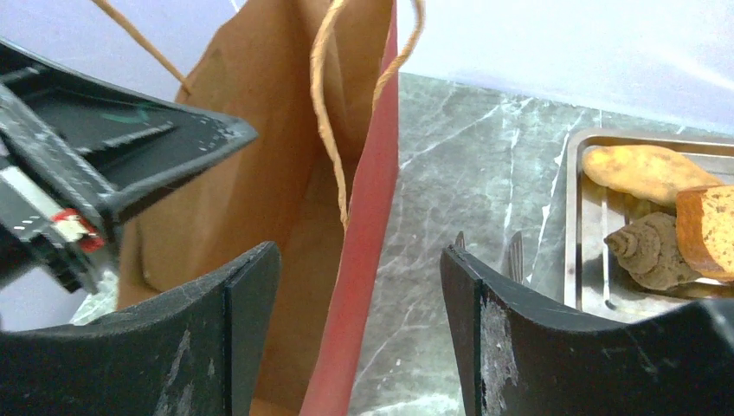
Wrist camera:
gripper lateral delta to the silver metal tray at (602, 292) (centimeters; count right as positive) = +24.1
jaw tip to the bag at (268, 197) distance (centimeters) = 21.8
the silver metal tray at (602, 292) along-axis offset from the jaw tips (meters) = 0.098
